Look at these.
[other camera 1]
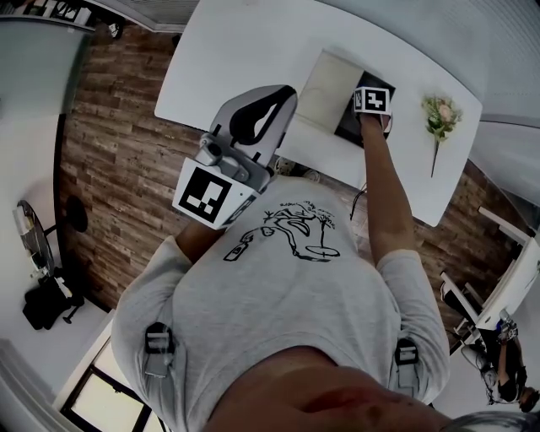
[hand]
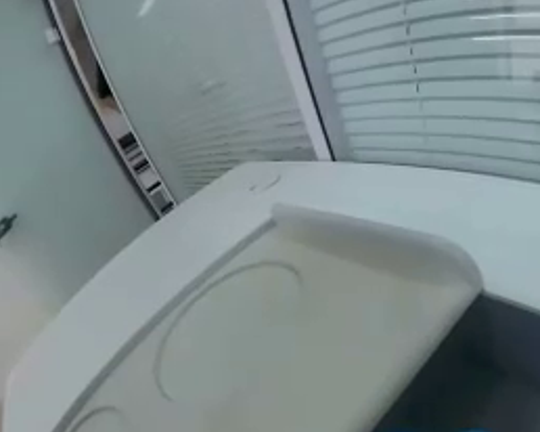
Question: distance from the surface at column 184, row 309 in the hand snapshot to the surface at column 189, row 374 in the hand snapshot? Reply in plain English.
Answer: Measured in 3D, the distance from the surface at column 184, row 309 in the hand snapshot to the surface at column 189, row 374 in the hand snapshot is 0.045 meters.

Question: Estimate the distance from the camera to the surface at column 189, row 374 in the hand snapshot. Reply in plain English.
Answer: The z-distance from the camera to the surface at column 189, row 374 in the hand snapshot is 0.135 meters.

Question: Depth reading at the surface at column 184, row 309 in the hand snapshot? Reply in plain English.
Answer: Seen from the camera, the surface at column 184, row 309 in the hand snapshot lies at a depth of 0.175 meters.

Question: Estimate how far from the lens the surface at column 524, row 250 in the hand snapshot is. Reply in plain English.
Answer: The camera depth at the surface at column 524, row 250 in the hand snapshot is 0.177 meters.

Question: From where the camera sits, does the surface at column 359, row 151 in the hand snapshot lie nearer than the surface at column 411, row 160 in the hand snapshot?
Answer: No.

